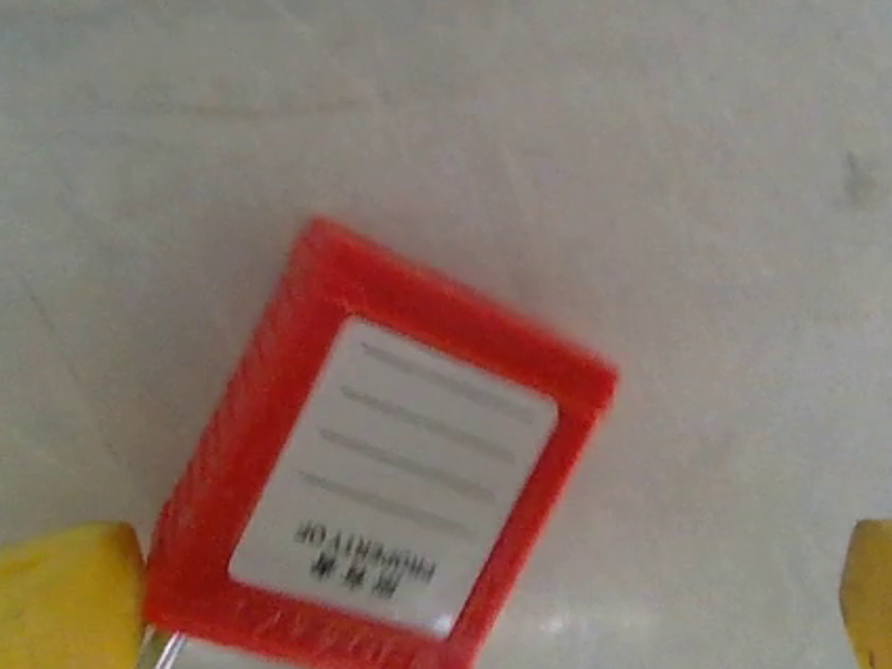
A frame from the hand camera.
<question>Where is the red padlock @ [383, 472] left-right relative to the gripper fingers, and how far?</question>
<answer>1.2 cm to the left</answer>
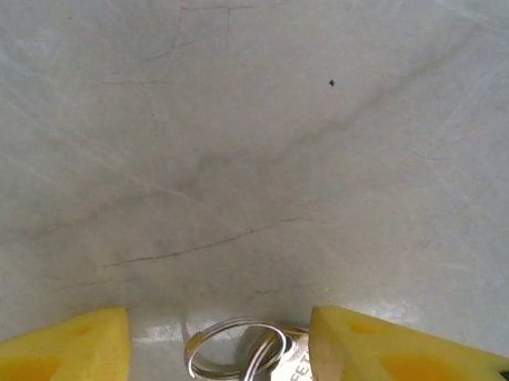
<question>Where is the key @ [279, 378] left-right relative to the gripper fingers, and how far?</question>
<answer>1.4 cm to the right</answer>
